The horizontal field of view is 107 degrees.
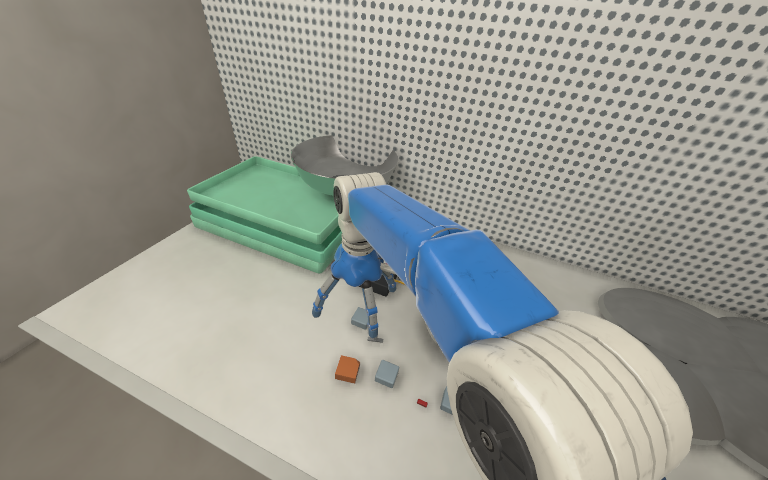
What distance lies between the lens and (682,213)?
902 millimetres

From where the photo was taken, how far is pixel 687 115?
77.0 cm

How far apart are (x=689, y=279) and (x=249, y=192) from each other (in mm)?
1648

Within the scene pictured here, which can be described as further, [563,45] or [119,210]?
[119,210]

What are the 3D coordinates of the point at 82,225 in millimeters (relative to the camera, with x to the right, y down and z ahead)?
(-1708, -82, 1615)

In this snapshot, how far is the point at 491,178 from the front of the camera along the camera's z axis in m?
1.065

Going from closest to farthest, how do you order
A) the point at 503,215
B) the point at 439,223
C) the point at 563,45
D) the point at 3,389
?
the point at 439,223, the point at 563,45, the point at 503,215, the point at 3,389

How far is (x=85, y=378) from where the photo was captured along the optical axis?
1.447 meters

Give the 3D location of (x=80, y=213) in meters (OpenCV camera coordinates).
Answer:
(-1.693, -0.148, 1.590)

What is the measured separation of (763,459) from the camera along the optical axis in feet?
2.078

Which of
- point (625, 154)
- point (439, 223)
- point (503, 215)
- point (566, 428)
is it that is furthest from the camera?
point (503, 215)

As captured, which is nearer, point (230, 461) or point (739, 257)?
point (739, 257)

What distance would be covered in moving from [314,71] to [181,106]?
1.403 metres

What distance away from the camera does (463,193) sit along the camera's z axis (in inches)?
44.91

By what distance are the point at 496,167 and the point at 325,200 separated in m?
0.657

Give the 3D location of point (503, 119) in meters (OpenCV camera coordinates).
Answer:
(0.394, -0.398, 0.940)

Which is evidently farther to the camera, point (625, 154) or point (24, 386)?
point (24, 386)

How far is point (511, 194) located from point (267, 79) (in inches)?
42.77

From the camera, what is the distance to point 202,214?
3.401ft

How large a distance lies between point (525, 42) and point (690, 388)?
1026mm

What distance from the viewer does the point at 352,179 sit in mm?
423

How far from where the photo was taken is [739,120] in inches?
29.11

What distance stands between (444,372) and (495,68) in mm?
901
